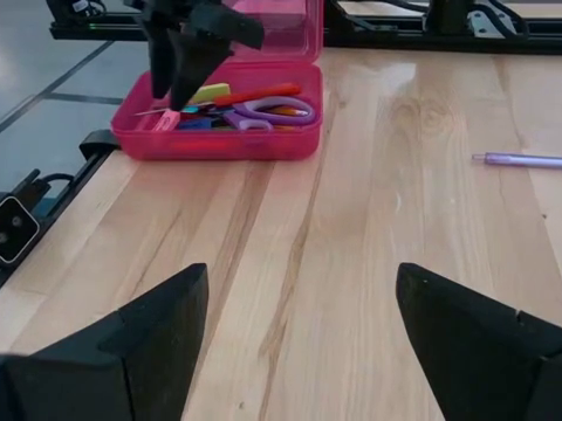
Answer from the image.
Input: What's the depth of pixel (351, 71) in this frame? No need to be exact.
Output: 50 cm
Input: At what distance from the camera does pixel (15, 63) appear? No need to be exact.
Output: 255 cm
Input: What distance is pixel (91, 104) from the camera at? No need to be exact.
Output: 212 cm
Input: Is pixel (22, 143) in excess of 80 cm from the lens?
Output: yes
